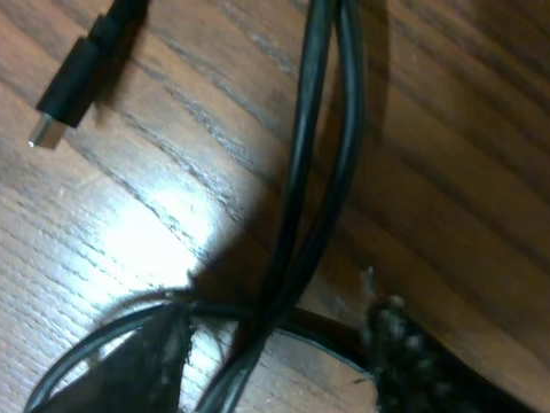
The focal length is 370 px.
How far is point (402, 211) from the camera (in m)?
0.089
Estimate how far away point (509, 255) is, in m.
0.088
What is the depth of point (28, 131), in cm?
9.5
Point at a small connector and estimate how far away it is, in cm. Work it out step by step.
Pixel: (92, 67)
Endpoints: (66, 58), (109, 85)
Span in pixels = sqrt((109 - 66)**2 + (85 - 58)**2) = 51 px
Actual span ~ 1.1 cm
Depth = focal length * actual span / span in pixels = 370 * 1.1 / 51 = 8.0 cm
